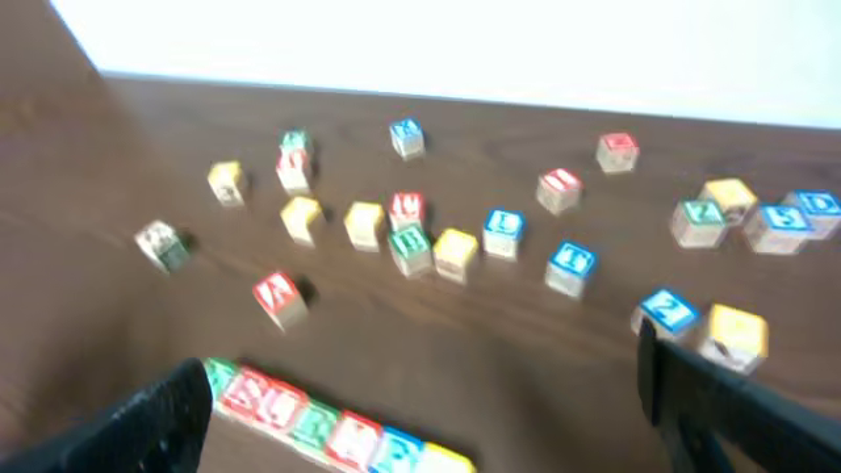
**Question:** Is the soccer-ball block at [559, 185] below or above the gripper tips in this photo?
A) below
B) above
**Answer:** B

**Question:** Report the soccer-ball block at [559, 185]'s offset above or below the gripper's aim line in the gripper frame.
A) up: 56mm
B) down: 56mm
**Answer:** B

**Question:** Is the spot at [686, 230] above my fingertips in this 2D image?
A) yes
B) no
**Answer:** A

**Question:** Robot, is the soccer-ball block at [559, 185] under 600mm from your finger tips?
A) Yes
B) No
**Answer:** A

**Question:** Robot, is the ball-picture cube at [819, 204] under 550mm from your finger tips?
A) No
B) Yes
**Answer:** B

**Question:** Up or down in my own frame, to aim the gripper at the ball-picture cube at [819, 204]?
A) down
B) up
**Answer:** A

